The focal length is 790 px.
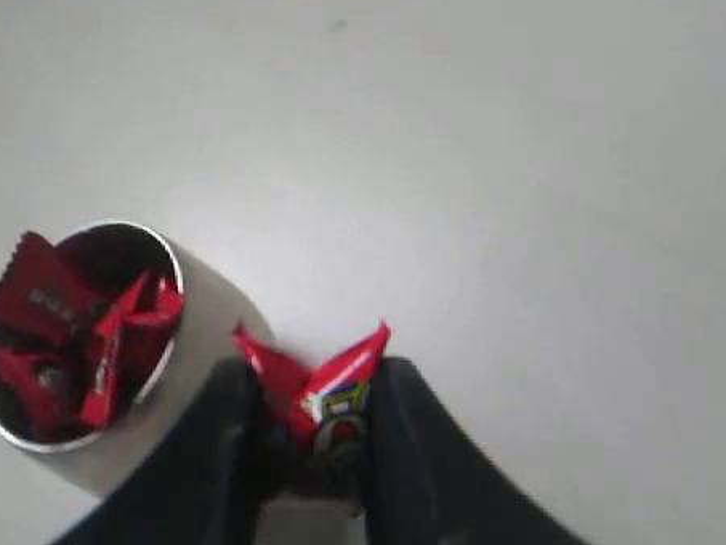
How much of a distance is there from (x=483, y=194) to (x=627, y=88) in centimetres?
6.2

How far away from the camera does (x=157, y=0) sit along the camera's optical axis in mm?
404

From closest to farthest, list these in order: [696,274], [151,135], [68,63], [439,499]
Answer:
[439,499] < [696,274] < [151,135] < [68,63]

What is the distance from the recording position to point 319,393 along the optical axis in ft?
0.364

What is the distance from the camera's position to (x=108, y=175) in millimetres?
355

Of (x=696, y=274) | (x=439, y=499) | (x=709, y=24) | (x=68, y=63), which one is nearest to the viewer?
(x=439, y=499)

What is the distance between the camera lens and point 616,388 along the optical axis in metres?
0.234

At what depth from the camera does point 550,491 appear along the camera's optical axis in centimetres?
22.8

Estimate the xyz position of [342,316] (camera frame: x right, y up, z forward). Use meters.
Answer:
(-0.007, -0.015, 0.277)

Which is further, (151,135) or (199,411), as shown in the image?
(151,135)

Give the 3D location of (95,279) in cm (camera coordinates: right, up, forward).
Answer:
(-8.2, -0.2, 24.1)

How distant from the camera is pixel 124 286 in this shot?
246mm

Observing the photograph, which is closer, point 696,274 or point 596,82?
point 696,274

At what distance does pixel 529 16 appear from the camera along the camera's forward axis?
30.8 cm

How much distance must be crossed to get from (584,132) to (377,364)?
0.616 ft

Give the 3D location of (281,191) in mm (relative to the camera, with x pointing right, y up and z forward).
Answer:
(-33, 32, 313)

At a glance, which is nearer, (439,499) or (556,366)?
(439,499)

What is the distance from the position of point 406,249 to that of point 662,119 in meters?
0.096

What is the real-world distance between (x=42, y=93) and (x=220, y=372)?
1.139ft

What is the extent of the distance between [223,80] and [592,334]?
20.4cm

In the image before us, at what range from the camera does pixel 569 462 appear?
23.0 centimetres

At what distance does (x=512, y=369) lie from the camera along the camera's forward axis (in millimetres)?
248

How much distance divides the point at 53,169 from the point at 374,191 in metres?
0.171
